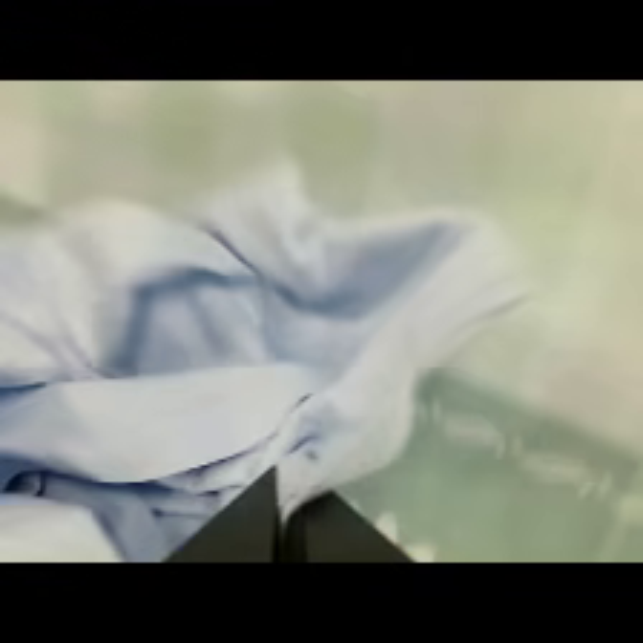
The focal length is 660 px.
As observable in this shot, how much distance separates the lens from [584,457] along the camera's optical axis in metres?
0.251

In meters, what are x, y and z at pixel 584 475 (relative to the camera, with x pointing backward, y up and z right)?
(-0.253, -0.045, 0.117)

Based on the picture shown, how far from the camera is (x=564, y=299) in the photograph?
23.6cm

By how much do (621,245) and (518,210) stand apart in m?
0.036

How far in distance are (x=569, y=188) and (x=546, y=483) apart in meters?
0.115

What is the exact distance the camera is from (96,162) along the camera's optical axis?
33.3cm

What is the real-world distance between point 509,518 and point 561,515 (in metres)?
0.020

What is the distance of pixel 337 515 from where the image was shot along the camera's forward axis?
0.156m

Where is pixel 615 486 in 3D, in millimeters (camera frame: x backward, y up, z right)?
(-249, -49, 127)

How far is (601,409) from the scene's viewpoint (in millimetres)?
242

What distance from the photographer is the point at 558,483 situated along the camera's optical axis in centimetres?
25.9

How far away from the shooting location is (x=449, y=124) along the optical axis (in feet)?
0.778

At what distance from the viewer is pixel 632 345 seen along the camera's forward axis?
9.00 inches

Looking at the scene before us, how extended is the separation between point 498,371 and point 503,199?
6.7cm

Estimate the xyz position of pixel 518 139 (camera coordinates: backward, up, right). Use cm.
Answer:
(-22.6, 7.5, 8.2)

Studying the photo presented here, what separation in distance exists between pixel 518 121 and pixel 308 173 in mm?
85

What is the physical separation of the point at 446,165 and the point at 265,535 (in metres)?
0.160

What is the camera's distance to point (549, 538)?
0.266 m
